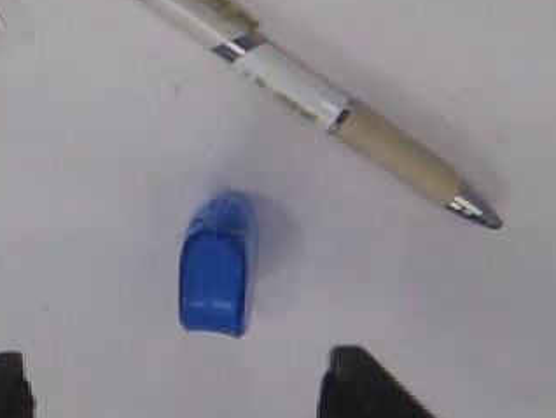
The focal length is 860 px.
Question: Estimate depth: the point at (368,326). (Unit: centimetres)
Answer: 27.1cm.

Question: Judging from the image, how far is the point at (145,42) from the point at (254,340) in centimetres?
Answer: 10.0cm.

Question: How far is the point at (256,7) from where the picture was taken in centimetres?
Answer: 25.1cm.

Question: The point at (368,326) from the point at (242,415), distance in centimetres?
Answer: 5.1cm.

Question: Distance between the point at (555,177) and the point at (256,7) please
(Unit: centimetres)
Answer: 9.8cm.

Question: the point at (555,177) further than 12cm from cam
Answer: Yes.

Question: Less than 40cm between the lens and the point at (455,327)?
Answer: Yes.

